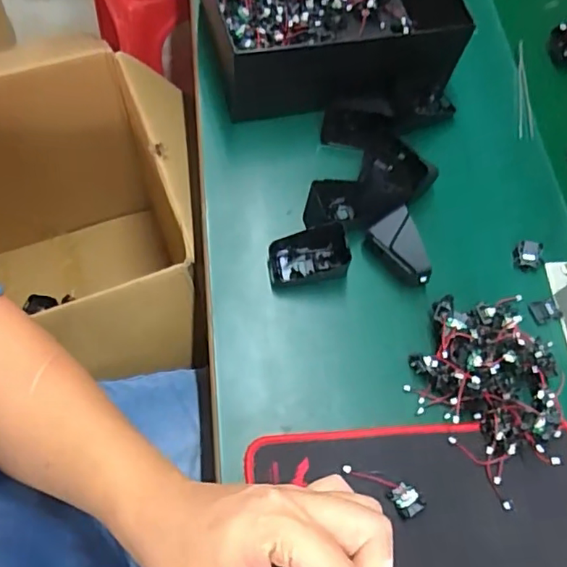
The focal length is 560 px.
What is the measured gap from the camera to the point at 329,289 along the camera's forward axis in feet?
1.62

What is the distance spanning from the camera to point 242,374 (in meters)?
0.45

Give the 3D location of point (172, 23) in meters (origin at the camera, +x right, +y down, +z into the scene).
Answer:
(-0.203, -0.474, 1.014)

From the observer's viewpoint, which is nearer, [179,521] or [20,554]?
[179,521]

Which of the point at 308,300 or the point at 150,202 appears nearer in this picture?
the point at 308,300

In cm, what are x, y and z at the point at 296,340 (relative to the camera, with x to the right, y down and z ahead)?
(1.0, 4.8, 46.8)

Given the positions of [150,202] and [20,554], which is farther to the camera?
[150,202]

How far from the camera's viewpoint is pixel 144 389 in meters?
0.61

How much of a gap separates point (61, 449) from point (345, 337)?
23.9cm

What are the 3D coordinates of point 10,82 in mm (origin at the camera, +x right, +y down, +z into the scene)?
(-360, -265, 723)

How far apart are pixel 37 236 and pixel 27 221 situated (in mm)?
43

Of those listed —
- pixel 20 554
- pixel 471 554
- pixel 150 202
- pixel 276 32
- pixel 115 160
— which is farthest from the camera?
pixel 150 202

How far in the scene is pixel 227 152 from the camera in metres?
0.57

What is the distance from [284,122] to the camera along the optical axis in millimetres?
559

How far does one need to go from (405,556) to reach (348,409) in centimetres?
11.3

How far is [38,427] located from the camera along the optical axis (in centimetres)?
34.1

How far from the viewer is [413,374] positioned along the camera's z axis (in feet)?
1.53

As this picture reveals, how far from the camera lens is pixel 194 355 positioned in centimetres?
68.3

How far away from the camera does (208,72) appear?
0.57 meters

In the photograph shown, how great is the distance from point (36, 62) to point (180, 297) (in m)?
0.37

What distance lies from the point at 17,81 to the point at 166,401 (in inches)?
18.35

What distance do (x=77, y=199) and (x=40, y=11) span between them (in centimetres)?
70.4

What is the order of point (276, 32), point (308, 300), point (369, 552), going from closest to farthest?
point (369, 552)
point (308, 300)
point (276, 32)
